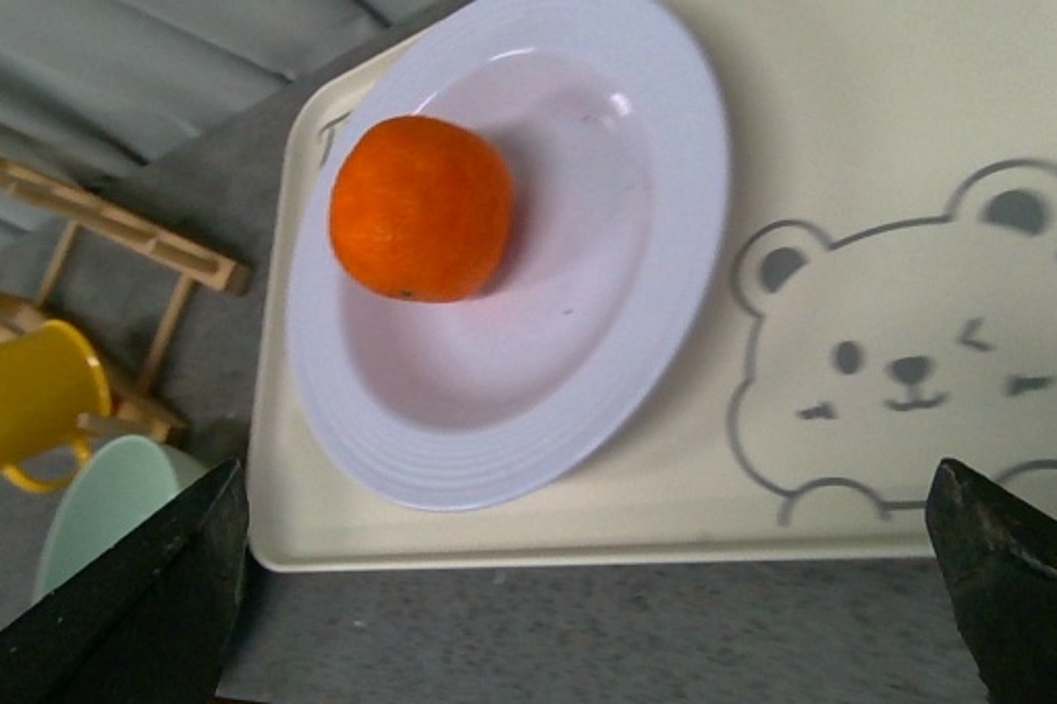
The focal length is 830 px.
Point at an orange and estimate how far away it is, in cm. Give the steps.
Pixel: (424, 192)
Edge pixels: (412, 300), (430, 116)
Size in pixels = √((430 − 412)² + (300 − 116)²) = 185 px
Actual size ≈ 7.3 cm
Distance from the camera = focal length × actual size / size in pixels = 830 × 7.3 / 185 = 32.8 cm
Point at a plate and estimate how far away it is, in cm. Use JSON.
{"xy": [462, 405], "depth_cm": 34.0}
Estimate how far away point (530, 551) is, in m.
0.308
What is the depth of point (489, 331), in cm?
35.8
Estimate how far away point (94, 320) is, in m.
0.609
